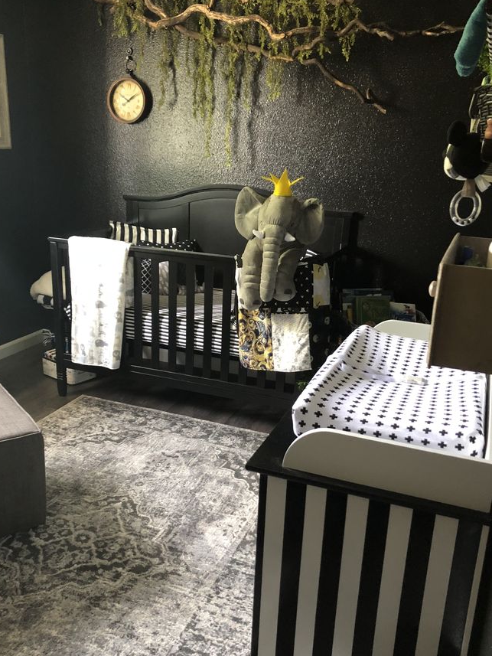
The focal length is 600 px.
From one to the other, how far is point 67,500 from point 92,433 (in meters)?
0.58

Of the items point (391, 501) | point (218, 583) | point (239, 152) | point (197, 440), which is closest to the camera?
point (391, 501)

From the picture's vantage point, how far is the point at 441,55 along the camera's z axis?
10.0 feet

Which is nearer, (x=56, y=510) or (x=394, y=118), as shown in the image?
(x=56, y=510)

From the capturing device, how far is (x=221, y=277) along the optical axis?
12.5 ft

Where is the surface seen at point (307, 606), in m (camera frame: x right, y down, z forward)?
(0.13, 0.58, 1.25)

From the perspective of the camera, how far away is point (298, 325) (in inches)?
109

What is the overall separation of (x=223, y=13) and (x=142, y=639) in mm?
3033

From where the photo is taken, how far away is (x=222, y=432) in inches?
115

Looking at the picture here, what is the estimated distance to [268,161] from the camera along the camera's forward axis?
3.52m

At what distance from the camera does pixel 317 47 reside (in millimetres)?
3216

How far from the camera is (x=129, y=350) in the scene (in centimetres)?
325

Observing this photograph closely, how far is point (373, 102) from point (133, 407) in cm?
202

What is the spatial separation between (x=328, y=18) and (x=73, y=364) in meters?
2.24

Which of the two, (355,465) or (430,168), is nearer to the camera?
(355,465)

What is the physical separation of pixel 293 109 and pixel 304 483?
268cm

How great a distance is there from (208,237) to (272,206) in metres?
1.18

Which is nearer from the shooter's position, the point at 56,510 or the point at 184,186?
the point at 56,510

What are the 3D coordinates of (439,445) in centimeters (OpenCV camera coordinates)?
(36, 22, 112)

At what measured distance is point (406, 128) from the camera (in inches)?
126

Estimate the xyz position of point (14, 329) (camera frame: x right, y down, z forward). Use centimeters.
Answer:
(-150, 1, 388)

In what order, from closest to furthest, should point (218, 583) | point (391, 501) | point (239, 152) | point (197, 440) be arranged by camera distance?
point (391, 501) → point (218, 583) → point (197, 440) → point (239, 152)

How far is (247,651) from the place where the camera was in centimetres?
164
